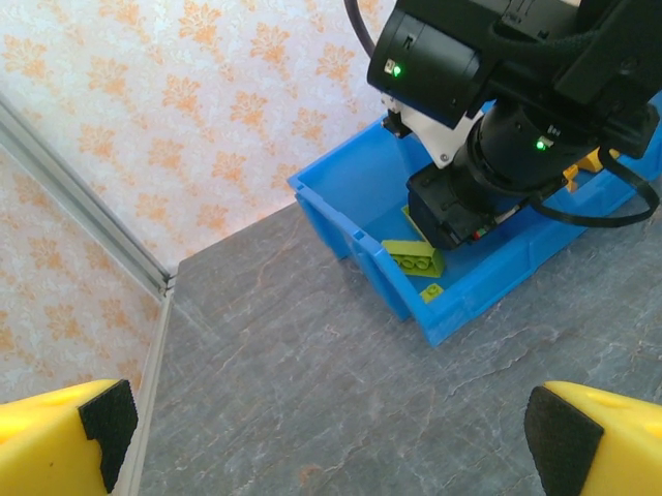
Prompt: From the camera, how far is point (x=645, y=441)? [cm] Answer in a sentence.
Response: Point (x=645, y=441) appears at a camera distance of 6.4 centimetres.

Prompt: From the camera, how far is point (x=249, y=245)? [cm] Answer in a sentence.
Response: Point (x=249, y=245) appears at a camera distance of 62.9 centimetres.

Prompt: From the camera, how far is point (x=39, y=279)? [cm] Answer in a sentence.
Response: Point (x=39, y=279) appears at a camera distance of 49.5 centimetres.

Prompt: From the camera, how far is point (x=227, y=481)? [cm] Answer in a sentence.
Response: Point (x=227, y=481) appears at a camera distance of 35.0 centimetres.

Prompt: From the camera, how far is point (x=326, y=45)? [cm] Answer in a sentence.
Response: Point (x=326, y=45) appears at a camera distance of 56.7 centimetres.

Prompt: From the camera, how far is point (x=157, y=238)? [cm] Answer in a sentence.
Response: Point (x=157, y=238) appears at a camera distance of 68.8 centimetres.

